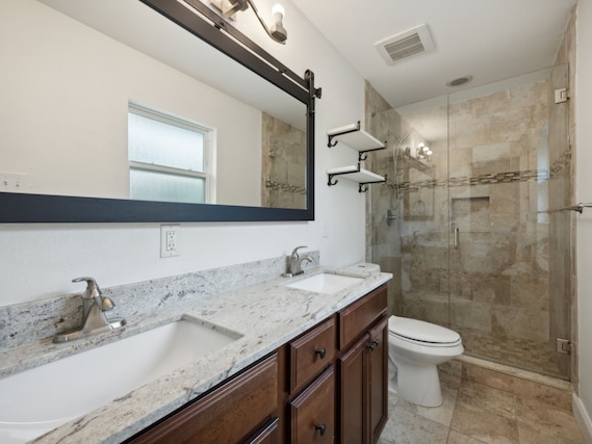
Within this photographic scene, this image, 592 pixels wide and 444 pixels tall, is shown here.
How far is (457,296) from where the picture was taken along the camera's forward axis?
2566mm

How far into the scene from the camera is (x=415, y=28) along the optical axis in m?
1.79

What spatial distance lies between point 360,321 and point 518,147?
2.28 metres

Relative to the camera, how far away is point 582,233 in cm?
156

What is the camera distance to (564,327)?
6.22 feet

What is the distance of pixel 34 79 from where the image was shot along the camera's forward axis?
68 cm

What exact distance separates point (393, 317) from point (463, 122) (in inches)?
77.5

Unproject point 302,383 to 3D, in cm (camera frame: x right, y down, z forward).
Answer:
(2, 52, 86)

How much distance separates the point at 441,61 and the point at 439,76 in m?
0.23

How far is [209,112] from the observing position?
1.11 metres

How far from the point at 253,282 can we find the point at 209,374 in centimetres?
74

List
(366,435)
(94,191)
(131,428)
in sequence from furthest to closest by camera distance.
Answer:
1. (366,435)
2. (94,191)
3. (131,428)

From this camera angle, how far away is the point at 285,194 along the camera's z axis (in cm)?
150

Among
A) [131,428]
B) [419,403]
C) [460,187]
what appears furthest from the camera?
[460,187]

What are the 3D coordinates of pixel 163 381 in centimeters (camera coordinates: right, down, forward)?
(-26, 31, 52)

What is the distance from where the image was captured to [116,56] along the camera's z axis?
32.6 inches

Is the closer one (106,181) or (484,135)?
(106,181)

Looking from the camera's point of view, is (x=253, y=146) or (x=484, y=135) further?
(x=484, y=135)

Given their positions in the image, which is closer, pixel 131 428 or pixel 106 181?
pixel 131 428

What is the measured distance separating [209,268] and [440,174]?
246cm

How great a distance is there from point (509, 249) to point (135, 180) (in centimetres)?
287

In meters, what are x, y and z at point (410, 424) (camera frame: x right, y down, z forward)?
(0.71, 1.25, 1.65)

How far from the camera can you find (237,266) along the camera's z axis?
121cm
